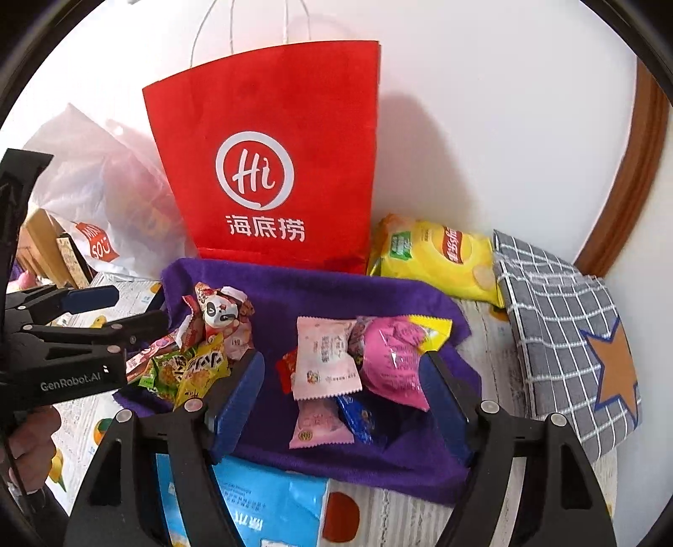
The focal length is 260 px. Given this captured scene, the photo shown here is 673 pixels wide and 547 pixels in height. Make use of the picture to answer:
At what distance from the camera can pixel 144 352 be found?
21.7cm

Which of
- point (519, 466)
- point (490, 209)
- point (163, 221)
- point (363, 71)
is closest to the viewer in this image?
point (363, 71)

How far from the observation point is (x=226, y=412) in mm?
71

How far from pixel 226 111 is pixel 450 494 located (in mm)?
385

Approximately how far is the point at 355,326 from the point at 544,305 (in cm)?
27.4

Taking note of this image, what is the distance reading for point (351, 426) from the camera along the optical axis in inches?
7.30

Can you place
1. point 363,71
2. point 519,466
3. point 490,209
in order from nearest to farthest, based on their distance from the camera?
1. point 363,71
2. point 519,466
3. point 490,209

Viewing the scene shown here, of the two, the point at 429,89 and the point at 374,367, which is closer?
the point at 374,367

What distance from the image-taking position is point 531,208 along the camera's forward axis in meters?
0.321

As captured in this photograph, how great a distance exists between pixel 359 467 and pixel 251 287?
23.5 centimetres

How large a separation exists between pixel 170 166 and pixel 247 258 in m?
0.149

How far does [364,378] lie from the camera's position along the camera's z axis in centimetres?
20.4

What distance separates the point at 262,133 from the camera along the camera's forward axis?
0.186m

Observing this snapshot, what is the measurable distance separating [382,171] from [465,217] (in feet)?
0.481

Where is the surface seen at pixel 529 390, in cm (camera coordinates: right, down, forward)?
(19.0, 10.5, 19.5)

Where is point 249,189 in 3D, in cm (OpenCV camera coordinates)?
(-8.9, -9.5, 23.1)

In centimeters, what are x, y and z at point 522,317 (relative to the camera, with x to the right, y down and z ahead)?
(20.0, 3.5, 23.3)

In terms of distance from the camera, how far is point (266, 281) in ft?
0.999

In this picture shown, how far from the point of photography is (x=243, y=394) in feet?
0.280

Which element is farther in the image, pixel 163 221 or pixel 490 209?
pixel 490 209

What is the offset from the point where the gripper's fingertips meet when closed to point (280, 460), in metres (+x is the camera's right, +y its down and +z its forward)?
(-0.047, 0.097, 0.033)

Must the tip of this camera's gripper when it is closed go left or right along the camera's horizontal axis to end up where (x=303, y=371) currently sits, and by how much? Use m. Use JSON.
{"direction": "left", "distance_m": 0.030}

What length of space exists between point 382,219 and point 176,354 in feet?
1.013

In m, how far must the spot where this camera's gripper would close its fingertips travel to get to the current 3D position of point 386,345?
0.086

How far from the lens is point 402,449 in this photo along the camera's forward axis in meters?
0.180

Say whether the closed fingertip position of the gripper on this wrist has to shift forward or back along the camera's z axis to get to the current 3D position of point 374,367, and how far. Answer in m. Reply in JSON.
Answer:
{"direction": "forward", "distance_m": 0.073}
